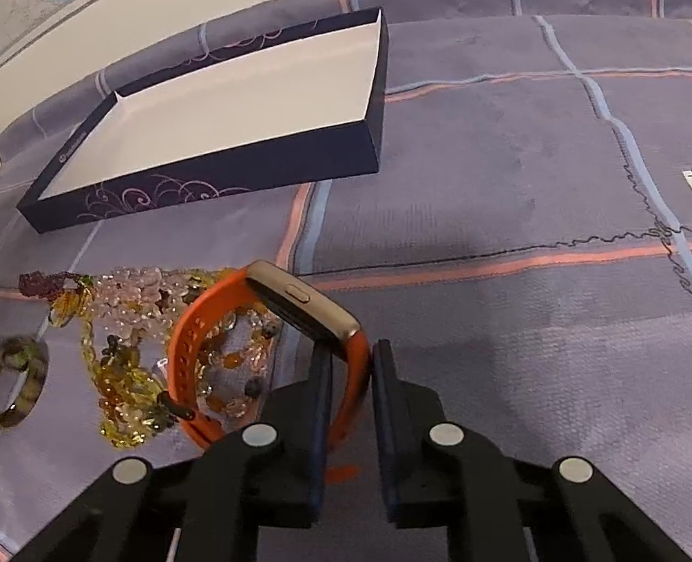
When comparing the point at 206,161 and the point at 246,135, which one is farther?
the point at 246,135

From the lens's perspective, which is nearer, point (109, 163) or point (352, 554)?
point (352, 554)

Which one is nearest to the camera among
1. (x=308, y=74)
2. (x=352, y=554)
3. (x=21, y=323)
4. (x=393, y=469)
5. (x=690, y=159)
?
(x=393, y=469)

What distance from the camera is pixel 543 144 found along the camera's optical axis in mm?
189

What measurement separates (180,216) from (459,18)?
29.0 centimetres

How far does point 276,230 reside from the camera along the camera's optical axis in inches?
8.10

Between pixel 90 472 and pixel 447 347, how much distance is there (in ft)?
0.51

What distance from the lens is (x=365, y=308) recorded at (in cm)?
16.2

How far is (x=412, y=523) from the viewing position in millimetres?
65

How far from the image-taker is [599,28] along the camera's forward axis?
0.25m

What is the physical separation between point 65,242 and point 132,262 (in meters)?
0.10

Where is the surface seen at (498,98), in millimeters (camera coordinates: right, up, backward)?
(91, 107, -222)

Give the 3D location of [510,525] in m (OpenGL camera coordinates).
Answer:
(0.024, -0.037, -0.051)

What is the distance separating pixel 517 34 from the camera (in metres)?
0.27

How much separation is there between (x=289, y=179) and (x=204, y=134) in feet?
0.40

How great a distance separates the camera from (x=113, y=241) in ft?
0.81

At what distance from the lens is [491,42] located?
270mm

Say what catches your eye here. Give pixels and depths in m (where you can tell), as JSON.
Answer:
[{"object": "orange wristband watch", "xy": [233, 324]}, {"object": "purple checked cloth", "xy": [550, 299], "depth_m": 0.139}]
